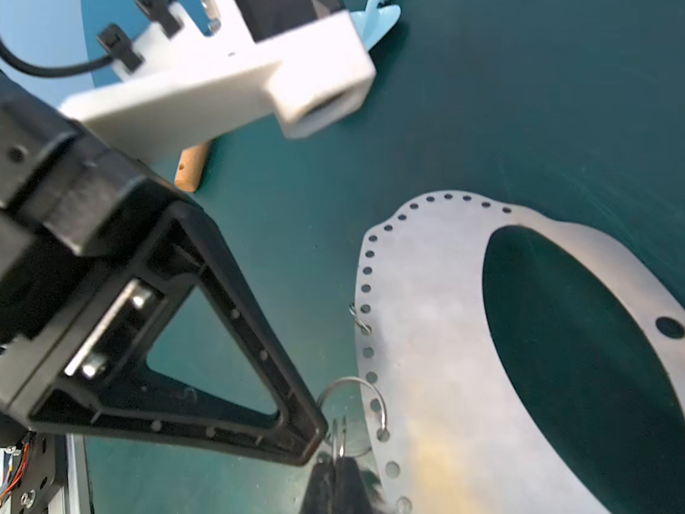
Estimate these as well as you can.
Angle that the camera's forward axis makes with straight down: 43°
